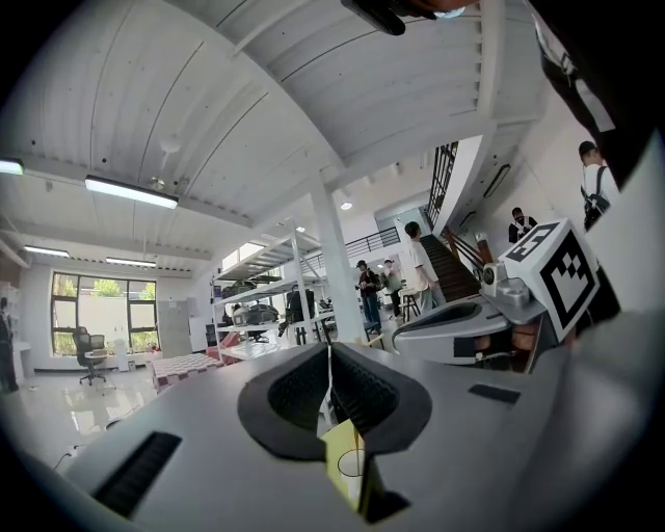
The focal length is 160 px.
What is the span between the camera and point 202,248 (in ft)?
10.625

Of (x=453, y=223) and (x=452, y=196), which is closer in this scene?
(x=452, y=196)

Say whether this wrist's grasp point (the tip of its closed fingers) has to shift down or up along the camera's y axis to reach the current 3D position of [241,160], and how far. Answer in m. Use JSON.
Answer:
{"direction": "up", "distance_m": 1.322}

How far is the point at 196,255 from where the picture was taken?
3.210 meters

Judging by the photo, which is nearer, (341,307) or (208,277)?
(341,307)

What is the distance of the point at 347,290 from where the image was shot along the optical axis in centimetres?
163.1

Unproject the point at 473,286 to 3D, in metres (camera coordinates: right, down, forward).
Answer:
(3.536, 0.494, 3.085)

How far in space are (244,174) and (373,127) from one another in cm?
169.5

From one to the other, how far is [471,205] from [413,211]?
149.73 inches

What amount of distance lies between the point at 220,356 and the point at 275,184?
293.6 centimetres

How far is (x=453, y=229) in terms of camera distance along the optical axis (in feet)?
15.607

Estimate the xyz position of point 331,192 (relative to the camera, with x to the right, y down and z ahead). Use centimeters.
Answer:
(1.6, -104.0, 208.3)

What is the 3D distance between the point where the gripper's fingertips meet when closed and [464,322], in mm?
118

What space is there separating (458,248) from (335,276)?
444.7cm

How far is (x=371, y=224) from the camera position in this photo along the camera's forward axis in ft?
24.296

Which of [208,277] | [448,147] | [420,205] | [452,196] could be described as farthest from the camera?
[420,205]

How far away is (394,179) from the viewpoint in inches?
261.95

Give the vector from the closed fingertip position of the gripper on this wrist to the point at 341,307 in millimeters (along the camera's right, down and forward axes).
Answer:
(104, 383, 1531)

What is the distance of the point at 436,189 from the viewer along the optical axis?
13.713 feet

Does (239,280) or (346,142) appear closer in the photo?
(346,142)

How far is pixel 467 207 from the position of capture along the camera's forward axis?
12.010 feet

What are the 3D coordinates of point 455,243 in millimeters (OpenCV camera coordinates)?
(4010, -734, 4233)

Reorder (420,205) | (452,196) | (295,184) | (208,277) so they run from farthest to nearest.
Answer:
(420,205), (208,277), (452,196), (295,184)

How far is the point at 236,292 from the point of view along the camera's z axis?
2115 mm

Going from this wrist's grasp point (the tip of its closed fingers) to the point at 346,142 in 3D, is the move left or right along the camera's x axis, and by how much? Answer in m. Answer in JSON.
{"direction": "right", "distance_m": 0.183}

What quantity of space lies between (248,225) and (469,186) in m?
4.360

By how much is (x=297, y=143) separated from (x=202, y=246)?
3305 millimetres
